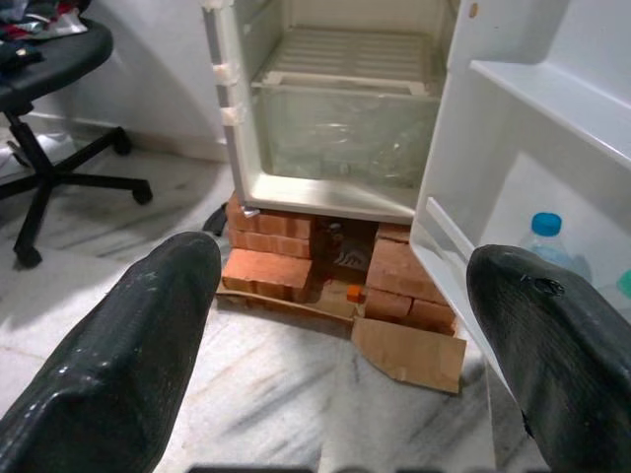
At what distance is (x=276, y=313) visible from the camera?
95.7 cm

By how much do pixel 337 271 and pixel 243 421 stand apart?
16.55 inches

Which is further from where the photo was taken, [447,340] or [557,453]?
[447,340]

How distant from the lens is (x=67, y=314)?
946 mm

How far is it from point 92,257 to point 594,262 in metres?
1.12

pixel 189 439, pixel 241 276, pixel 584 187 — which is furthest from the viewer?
pixel 241 276

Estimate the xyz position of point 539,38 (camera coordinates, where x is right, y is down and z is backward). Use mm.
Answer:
(257, -228, -462)

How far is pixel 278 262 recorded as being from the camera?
0.98 meters

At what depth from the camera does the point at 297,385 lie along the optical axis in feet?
2.76

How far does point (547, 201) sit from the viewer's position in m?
0.49

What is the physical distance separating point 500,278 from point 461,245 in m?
0.52

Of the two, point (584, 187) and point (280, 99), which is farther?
point (280, 99)

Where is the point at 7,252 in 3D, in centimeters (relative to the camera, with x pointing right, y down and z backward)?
(-85.9, 5.2, -108.2)

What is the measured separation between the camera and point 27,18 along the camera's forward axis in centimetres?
89.6

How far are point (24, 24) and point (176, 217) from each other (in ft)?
1.87

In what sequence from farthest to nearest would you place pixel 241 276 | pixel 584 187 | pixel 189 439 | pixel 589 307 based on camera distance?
pixel 241 276
pixel 189 439
pixel 584 187
pixel 589 307

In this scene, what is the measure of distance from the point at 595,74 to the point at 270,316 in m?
0.77

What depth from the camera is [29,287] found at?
1004 mm

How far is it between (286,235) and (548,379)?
893 mm

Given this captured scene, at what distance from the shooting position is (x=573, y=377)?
0.06m

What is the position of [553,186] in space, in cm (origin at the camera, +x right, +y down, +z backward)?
(28.4, -5.7, -48.2)

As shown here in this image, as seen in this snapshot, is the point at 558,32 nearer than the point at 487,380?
Yes

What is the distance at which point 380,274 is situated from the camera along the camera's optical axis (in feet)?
2.73
